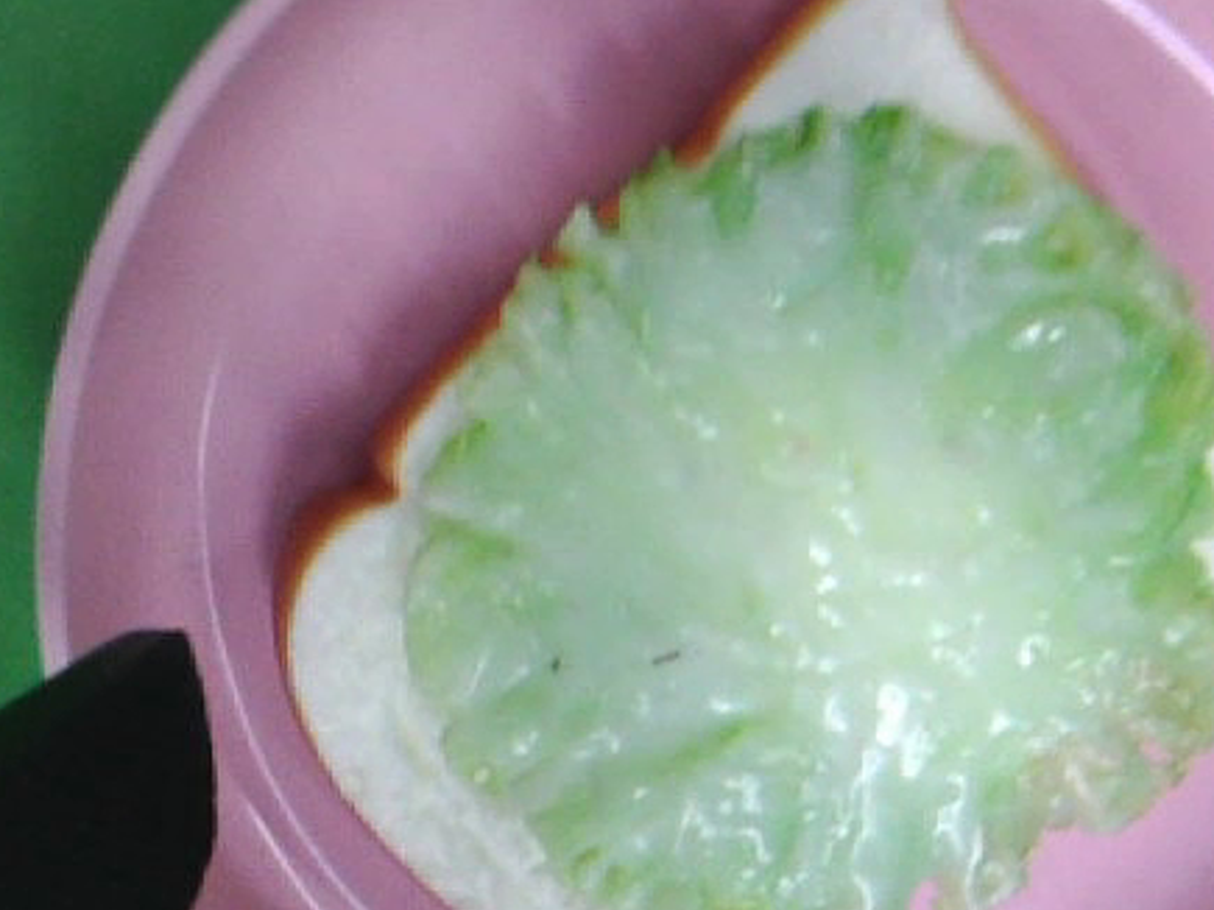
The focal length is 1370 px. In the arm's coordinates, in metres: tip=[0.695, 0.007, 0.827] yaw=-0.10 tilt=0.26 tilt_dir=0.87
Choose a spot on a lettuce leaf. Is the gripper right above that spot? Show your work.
Lettuce leaf: pixel (821, 584)
Spot straight below the gripper: (676, 519)
Offset right in the picture ≈ 0.020 m
Offset up in the picture ≈ -0.009 m
Picture right, in the arm's axes = (cos(yaw), sin(yaw)) = (cos(-0.10), sin(-0.10)) = (0.995, -0.100)
Picture up, in the arm's axes = (-sin(yaw), cos(yaw)) = (0.100, 0.995)
Move = offset right * picture right + offset up * picture up = 0.020 * (0.995, -0.100) + (-0.009) * (0.100, 0.995) = (0.019, -0.011) m
Target = tip + move = (0.695, 0.007) + (0.019, -0.011) = (0.714, -0.004) m
Length of the move = sqrt(0.019^2 + (-0.011)^2) = 0.022 m
Lined up (within 0.02 m)? 0.022 >= 0.02, so no
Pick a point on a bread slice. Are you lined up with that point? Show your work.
Bread slice: pixel (905, 26)
Spot straight below the gripper: (676, 519)
Offset right in the picture ≈ 0.032 m
Offset up in the picture ≈ 0.066 m
Picture right, in the arm's axes = (cos(yaw), sin(yaw)) = (cos(-0.10), sin(-0.10)) = (0.995, -0.100)
Picture up, in the arm's axes = (-sin(yaw), cos(yaw)) = (0.100, 0.995)
Move = offset right * picture right + offset up * picture up = 0.032 * (0.995, -0.100) + 0.066 * (0.100, 0.995) = (0.038, 0.062) m
Target = tip + move = (0.695, 0.007) + (0.038, 0.062) = (0.733, 0.069) m
Length of the move = sqrt(0.038^2 + 0.062^2) = 0.073 m
Lined up (within 0.02 m)? 0.073 >= 0.02, so no
